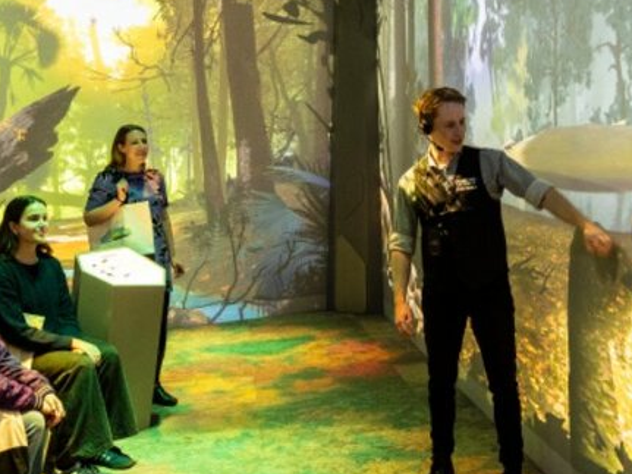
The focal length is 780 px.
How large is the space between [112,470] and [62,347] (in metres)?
0.58

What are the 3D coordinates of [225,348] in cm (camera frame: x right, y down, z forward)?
(-62, 75, 532)

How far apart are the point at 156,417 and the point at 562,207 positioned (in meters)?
2.33

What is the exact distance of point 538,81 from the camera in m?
2.95

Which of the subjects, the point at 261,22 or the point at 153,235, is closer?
the point at 153,235

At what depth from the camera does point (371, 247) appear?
20.3 feet

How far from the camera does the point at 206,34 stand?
19.1 ft

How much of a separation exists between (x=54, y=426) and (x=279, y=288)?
332cm

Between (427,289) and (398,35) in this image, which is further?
(398,35)

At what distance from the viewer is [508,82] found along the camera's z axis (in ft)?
10.7

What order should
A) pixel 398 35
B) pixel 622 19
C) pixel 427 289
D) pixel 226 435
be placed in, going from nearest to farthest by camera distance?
pixel 622 19 → pixel 427 289 → pixel 226 435 → pixel 398 35

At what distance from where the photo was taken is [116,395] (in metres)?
3.49

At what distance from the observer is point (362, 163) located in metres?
6.14

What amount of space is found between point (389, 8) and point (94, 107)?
7.44 ft

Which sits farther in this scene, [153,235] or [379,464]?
[153,235]

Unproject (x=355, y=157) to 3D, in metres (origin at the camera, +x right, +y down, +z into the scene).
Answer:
(0.31, -0.63, 6.13)

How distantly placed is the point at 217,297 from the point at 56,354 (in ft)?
9.68

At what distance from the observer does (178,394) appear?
4.34 metres

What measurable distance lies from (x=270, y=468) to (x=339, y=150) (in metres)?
3.31

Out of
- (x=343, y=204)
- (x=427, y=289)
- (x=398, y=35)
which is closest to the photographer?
(x=427, y=289)

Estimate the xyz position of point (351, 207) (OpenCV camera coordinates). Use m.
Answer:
(0.28, -0.24, 6.20)

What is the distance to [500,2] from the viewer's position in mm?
3308

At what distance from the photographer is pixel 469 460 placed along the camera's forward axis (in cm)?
331
